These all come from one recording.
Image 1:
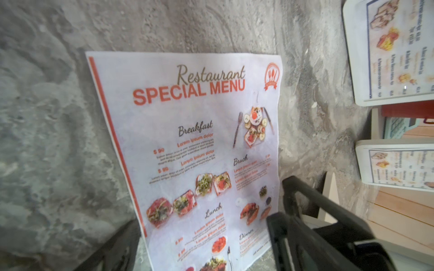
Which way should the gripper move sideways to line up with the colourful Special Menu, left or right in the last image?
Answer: right
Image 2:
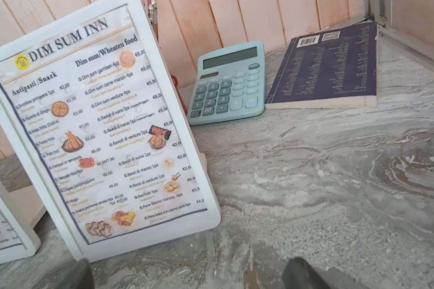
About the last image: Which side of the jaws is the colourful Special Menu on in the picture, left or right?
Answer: left
